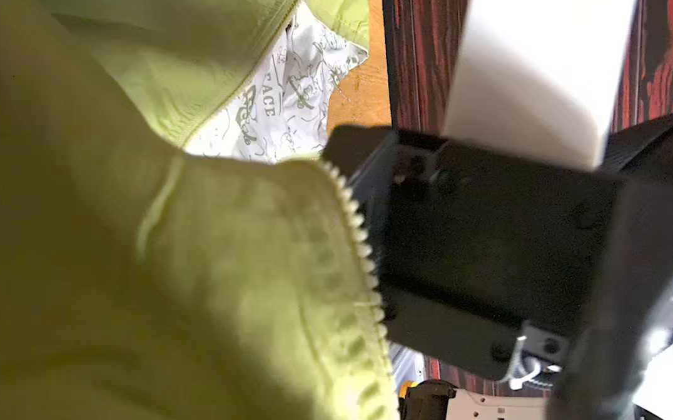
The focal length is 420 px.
(1) What's the z-distance of pixel column 238, row 25 from the camera?
Solution: roughly 321 mm
(2) Could you work out the distance between pixel column 657, row 79 and pixel column 428, row 173?
Solution: roughly 666 mm
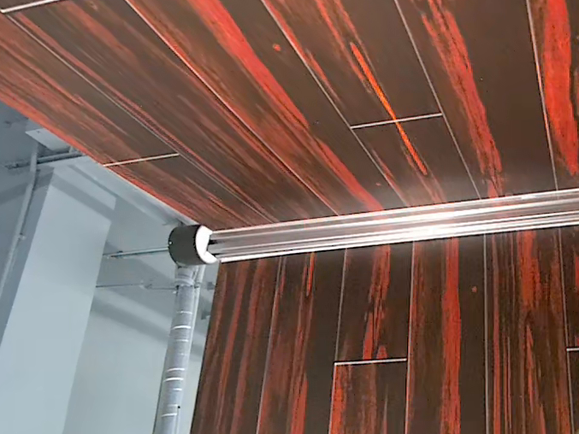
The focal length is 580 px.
(3) What's the z-distance of pixel column 169, row 103 from the camera?
Solution: roughly 708 mm
(4) Could you work out the distance between pixel column 540, row 65 and pixel column 547, row 416?
Solution: roughly 411 mm
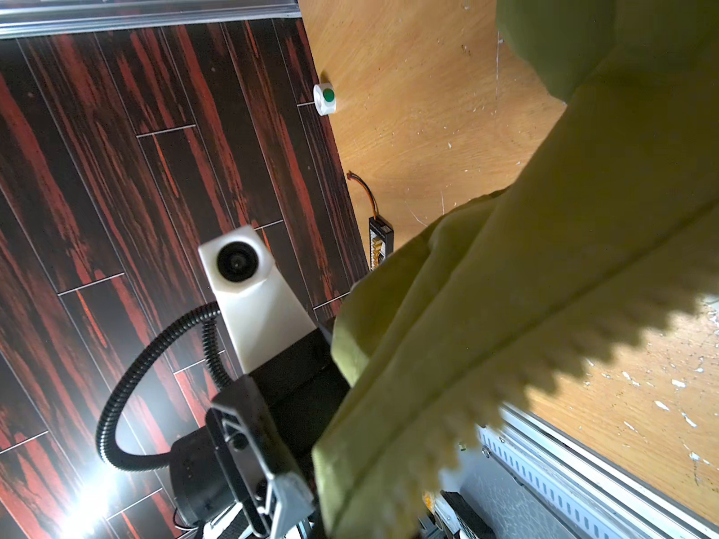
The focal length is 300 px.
(5) What's the z-distance of pixel column 122, row 148 from the camera?
Solution: roughly 589 mm
(6) Could you work out the distance between pixel column 230, row 457 and pixel column 49, row 475?
Solution: roughly 805 mm
